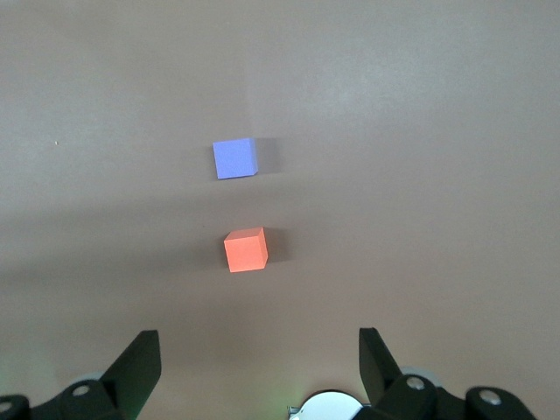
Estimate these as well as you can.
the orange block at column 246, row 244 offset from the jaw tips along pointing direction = 42.0 cm
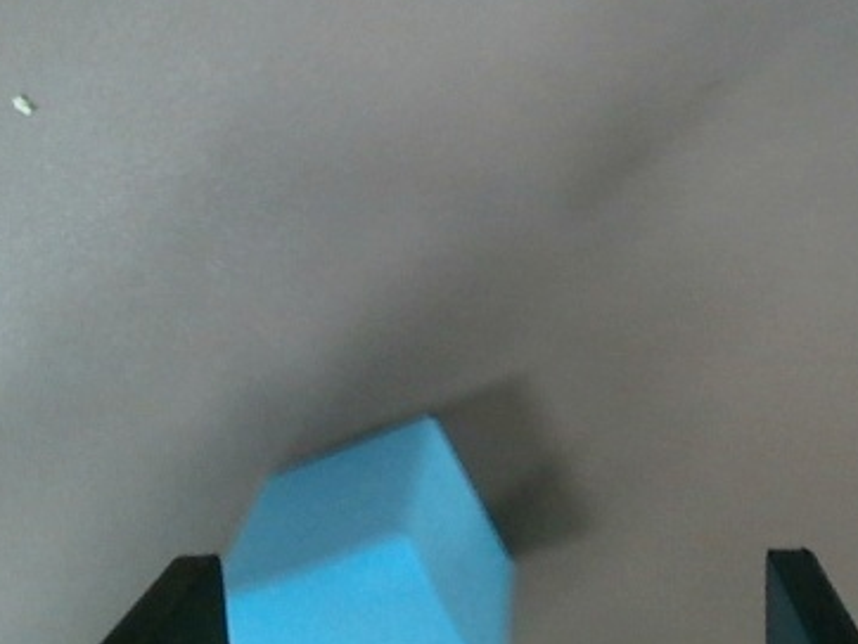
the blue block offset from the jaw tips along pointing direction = 4.8 cm
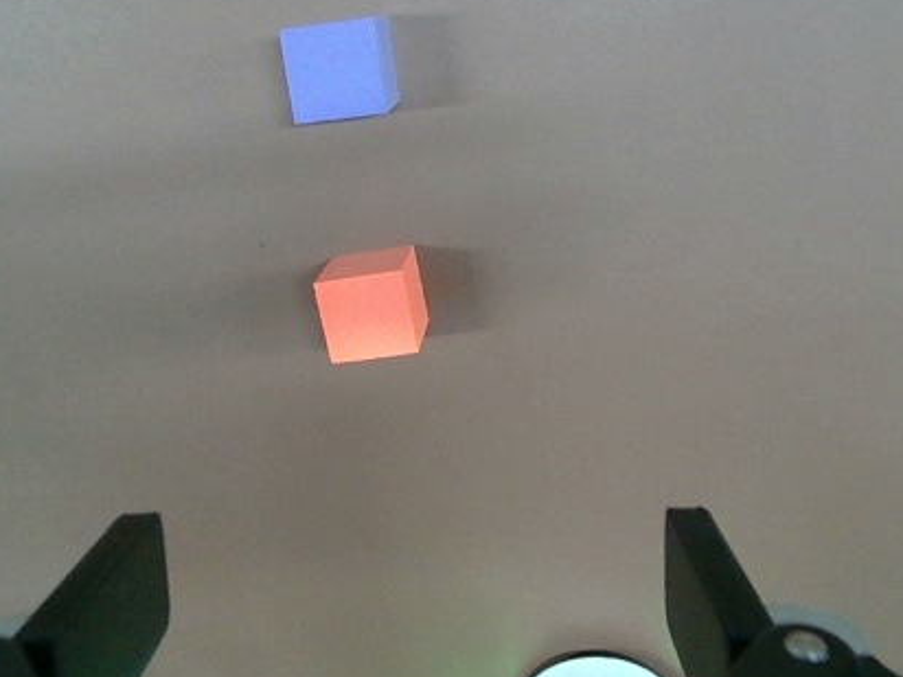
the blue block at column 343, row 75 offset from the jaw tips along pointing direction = 38.1 cm
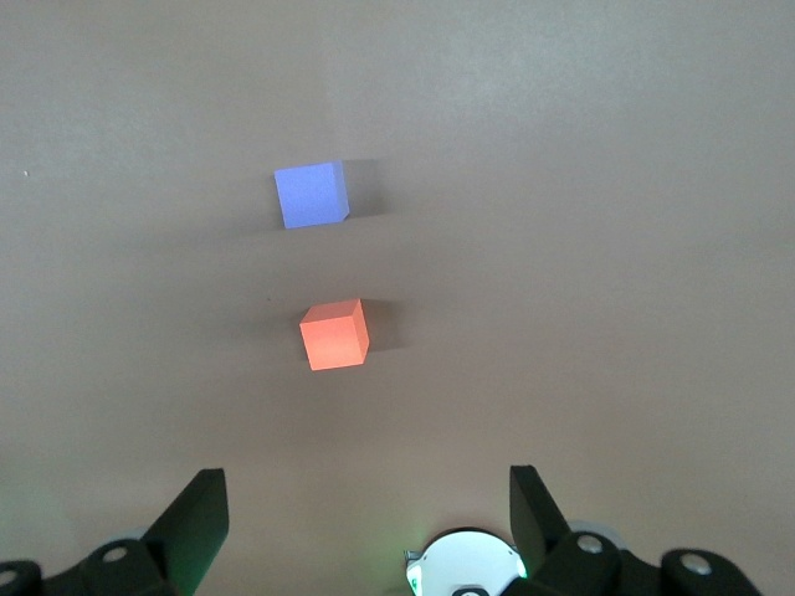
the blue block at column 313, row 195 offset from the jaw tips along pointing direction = 34.2 cm
